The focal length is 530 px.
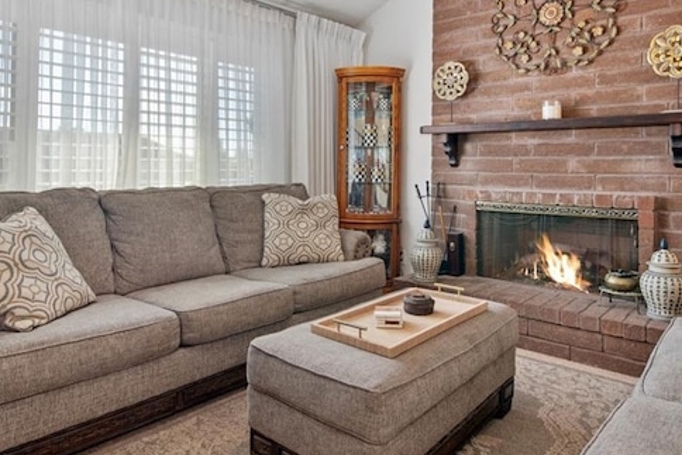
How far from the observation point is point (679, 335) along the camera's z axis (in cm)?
199

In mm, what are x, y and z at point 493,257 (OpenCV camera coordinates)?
(1136, 216, 3949)

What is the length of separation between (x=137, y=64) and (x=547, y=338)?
2987 millimetres

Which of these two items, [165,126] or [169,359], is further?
[165,126]

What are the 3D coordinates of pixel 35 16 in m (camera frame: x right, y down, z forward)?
(-1.62, -1.13, 2.75)

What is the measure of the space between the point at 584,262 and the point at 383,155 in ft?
5.64

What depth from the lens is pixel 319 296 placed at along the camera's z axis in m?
2.92

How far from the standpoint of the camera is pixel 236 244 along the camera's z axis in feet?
10.6

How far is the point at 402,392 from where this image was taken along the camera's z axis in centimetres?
161

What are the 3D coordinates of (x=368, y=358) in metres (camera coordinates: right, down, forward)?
(0.09, 0.42, 1.73)

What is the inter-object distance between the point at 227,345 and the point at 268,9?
269cm

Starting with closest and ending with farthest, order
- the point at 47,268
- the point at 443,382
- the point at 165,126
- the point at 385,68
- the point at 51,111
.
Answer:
the point at 443,382 < the point at 47,268 < the point at 51,111 < the point at 165,126 < the point at 385,68

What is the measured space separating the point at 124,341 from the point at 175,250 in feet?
2.90

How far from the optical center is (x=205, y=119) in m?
3.63

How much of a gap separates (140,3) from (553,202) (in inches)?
117

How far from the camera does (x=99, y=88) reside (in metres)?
3.05

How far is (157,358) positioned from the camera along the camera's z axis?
7.26ft

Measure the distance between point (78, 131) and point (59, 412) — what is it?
1.67 meters

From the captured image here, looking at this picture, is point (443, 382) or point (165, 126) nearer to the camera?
point (443, 382)

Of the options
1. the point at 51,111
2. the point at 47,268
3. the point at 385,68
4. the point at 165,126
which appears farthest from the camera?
the point at 385,68

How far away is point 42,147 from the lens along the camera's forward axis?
9.35 ft

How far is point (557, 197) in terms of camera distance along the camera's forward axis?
3567 mm

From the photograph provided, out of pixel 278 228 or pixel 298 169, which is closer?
pixel 278 228
